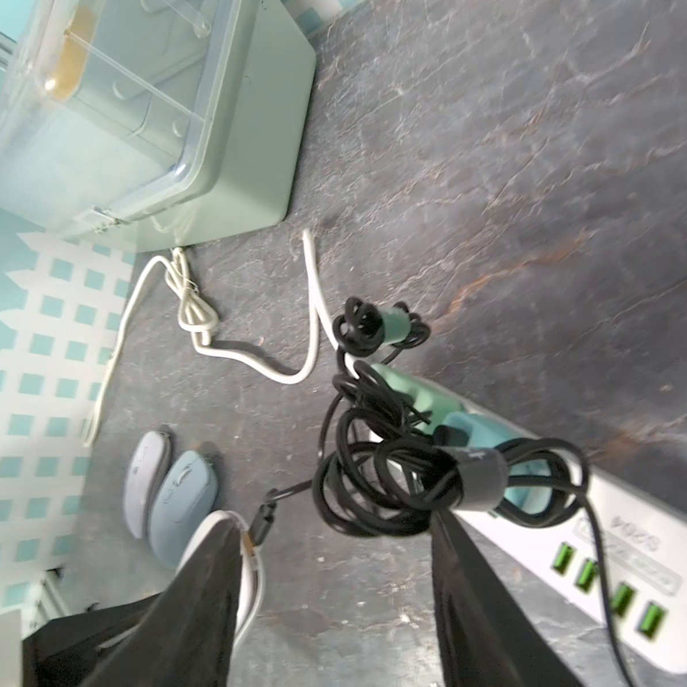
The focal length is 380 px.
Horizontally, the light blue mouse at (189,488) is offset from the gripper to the left.
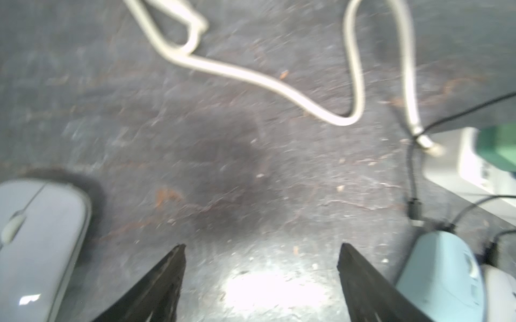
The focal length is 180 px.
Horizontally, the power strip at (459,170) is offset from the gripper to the right.
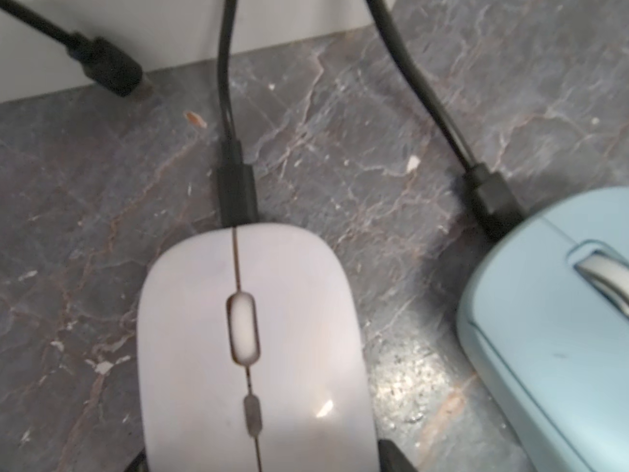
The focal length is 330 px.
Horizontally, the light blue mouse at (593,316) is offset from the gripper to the right.
